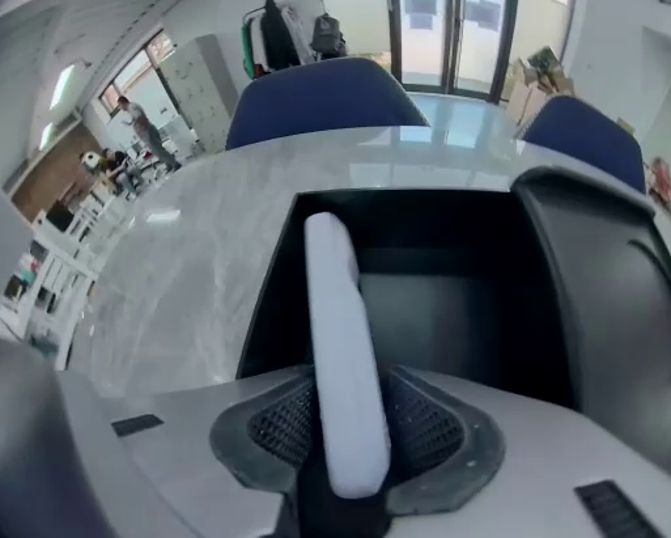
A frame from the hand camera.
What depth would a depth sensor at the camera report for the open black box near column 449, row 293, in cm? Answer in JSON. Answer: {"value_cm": 11.0}
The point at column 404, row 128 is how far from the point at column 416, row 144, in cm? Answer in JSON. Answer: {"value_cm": 5.4}
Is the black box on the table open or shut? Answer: It is open.
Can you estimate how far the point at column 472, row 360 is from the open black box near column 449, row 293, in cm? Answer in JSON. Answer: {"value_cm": 4.2}
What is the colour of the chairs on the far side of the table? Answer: Blue
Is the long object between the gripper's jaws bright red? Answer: No, it is white.
